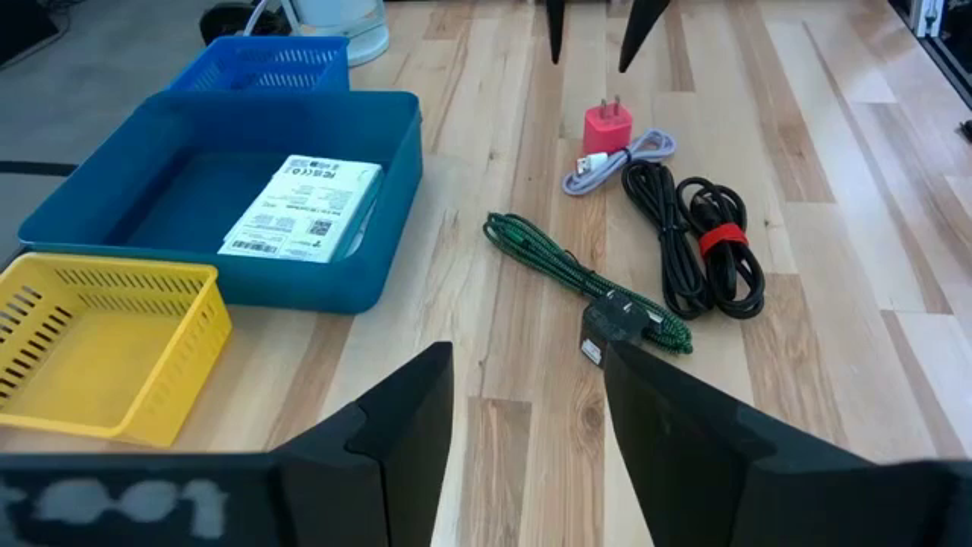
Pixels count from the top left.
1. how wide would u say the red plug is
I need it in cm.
3.7 cm
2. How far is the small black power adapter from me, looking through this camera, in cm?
28.8 cm
